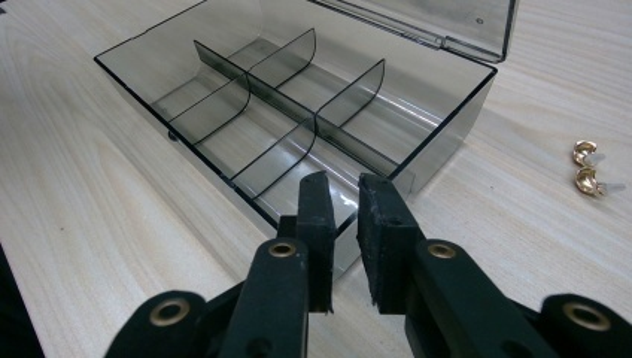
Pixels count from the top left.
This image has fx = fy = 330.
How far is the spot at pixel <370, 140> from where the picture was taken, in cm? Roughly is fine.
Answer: 19 centimeters
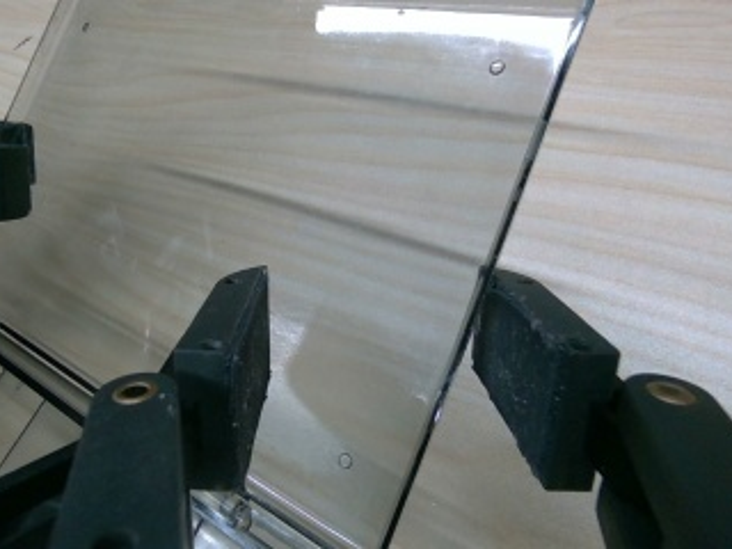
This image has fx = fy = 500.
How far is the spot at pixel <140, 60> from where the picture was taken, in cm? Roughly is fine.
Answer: 28 centimeters
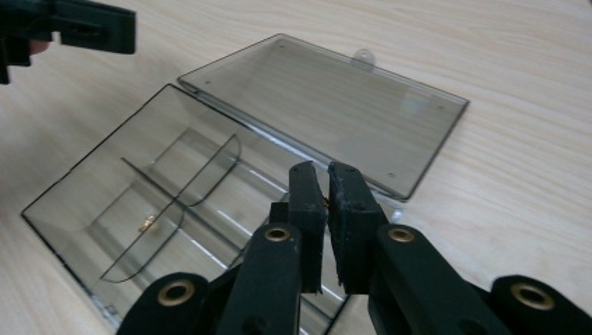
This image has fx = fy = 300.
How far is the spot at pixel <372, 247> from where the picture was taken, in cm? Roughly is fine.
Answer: 7 centimeters
